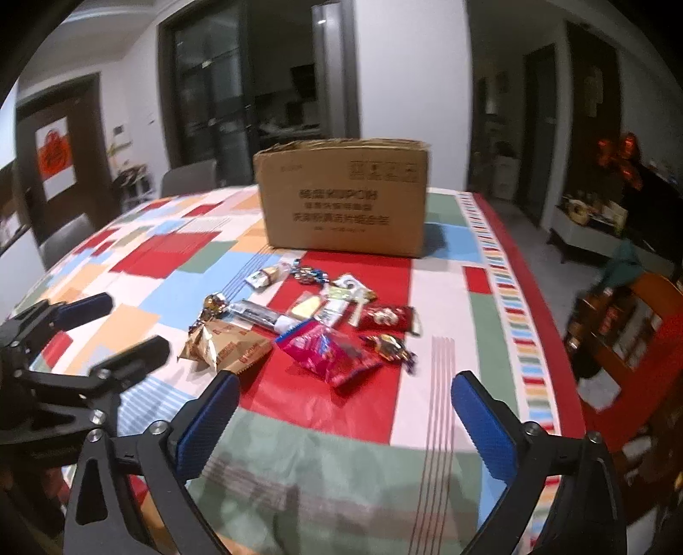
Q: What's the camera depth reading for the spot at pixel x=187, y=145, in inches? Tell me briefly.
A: Somewhere near 63.6 inches.
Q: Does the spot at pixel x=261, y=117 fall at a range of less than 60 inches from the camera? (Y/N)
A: N
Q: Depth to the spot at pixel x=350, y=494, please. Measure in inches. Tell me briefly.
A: Somewhere near 5.5 inches.
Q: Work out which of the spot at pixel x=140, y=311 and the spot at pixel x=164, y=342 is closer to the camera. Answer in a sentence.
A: The spot at pixel x=164, y=342 is closer to the camera.
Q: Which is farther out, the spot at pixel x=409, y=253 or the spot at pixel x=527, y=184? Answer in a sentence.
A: The more distant is the spot at pixel x=527, y=184.
